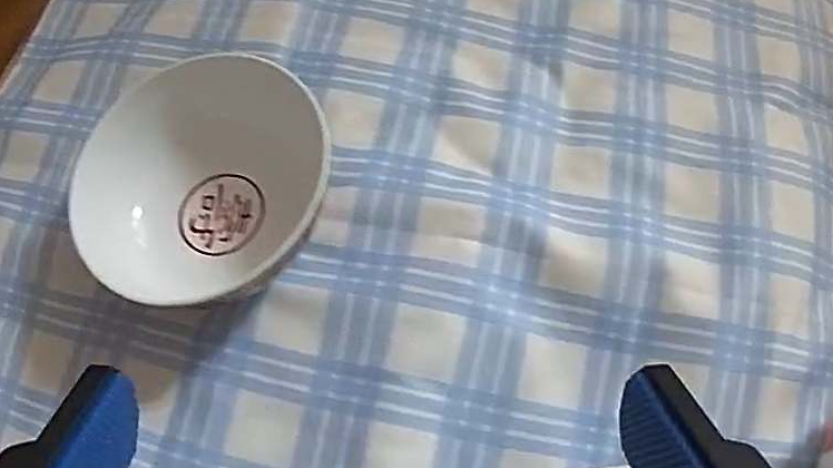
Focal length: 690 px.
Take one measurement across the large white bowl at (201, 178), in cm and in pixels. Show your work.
Physical size ~ 11.3 cm
Edges: (105, 286), (294, 77)
Size in pixels = sqrt((294 - 105)**2 + (286 - 77)**2) = 282 px
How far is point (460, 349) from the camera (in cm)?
27.3
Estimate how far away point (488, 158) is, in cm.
31.4
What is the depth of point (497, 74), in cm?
33.8
